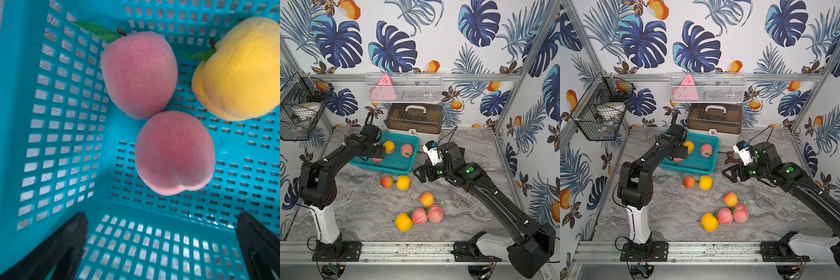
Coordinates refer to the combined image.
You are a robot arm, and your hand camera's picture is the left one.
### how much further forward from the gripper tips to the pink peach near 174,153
3.5 cm

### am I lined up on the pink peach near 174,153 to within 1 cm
no

